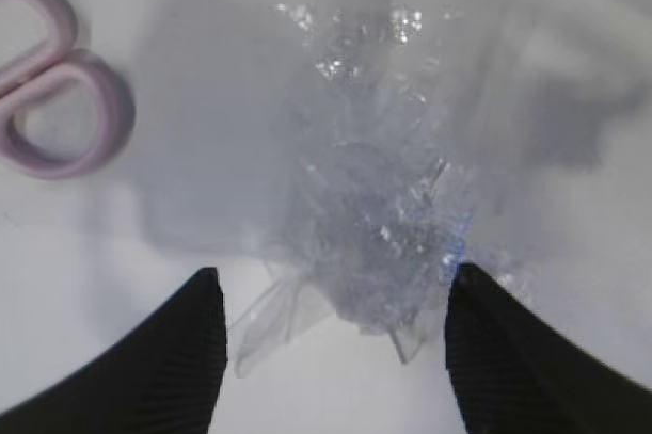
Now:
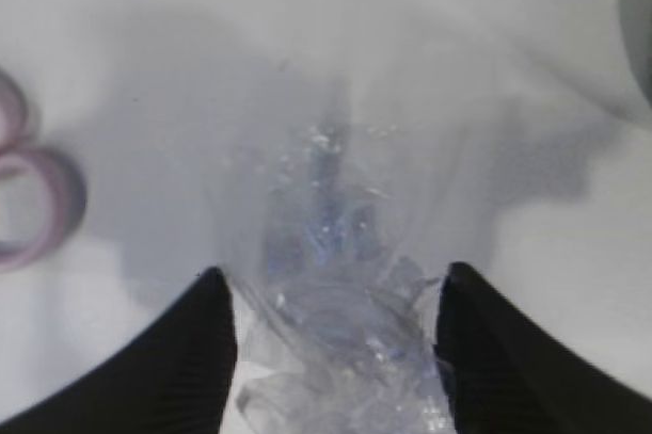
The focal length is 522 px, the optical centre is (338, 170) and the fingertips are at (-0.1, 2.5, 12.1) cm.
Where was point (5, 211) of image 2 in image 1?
[60, 122]
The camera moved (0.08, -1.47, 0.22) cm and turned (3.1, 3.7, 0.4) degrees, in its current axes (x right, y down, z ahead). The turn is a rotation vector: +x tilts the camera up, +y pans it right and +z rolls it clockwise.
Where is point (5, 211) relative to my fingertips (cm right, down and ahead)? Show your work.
Match in image 1: (60, 122)
Lens distortion: small
Corrected for the turn = (60, 122) rotated by (-3.1, -3.7, -0.4) degrees = (16, 151)
Shift in y = 151 - 211 = -60 px
Pixels from centre = 151 - 170 = -19 px
Depth = (focal length × move down - pixels from centre × move ahead) / shift = (522 × (-1.47) - (-19) × 0.22) / (-60) = (-767.34 - (-4.18)) / (-60) = -763.16 / (-60) = 12.7 cm
Right of the camera = (x - centre x) × depth / focal length = (5 - 338) × 12.7 / 522 = -8.1 cm
Down from the camera = (y - centre y) × depth / focal length = (211 - 170) × 12.7 / 522 = 1.0 cm
Offset = (right, down, depth) - fingertips = (-8.1, 1.0, 12.7) - (-0.1, 2.5, 12.1) = (-8.0, -1.5, 0.6) cm
Would the fingertips close on that exact spot? no
